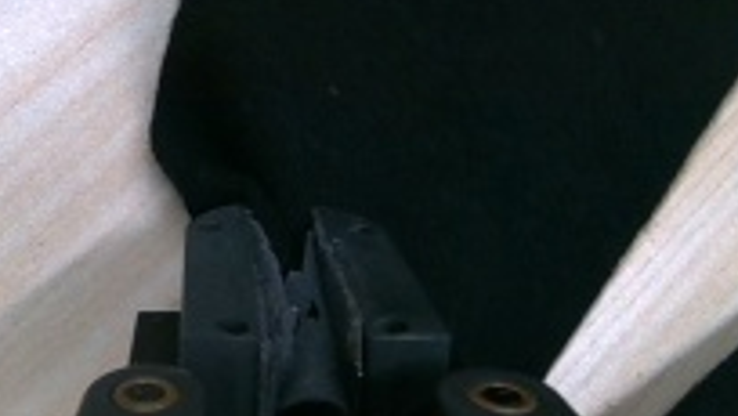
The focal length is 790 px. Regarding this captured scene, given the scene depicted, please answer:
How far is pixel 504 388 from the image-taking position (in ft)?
0.244

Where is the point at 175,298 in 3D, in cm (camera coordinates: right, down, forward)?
(-2.8, 1.3, 11.0)

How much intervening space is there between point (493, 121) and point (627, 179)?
2.7 centimetres

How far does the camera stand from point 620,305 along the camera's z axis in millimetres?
140

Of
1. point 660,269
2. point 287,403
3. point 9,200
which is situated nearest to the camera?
point 287,403

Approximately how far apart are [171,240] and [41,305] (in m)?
0.021

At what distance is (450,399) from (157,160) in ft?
0.199

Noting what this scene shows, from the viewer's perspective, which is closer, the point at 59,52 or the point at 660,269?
the point at 59,52

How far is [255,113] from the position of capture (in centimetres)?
10.2

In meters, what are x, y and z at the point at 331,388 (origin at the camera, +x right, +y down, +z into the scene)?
(-0.004, 0.018, 0.079)

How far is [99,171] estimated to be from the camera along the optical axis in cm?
10.9

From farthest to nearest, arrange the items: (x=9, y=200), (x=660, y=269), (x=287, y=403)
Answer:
(x=660, y=269)
(x=9, y=200)
(x=287, y=403)

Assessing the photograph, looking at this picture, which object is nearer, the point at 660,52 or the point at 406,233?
the point at 406,233

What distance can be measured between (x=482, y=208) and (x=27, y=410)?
0.077 metres

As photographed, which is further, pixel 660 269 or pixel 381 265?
pixel 660 269

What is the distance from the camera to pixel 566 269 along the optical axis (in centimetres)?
13.7

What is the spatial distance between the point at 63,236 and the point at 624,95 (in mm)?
100

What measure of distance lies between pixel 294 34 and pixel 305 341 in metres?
0.049

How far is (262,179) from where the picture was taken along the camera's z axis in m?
0.100

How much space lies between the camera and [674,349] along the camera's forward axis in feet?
0.467

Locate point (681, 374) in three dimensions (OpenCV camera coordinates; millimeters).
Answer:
(51, 28, 142)

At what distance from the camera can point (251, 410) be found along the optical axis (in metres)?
0.073

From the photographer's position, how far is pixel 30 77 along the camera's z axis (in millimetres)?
108
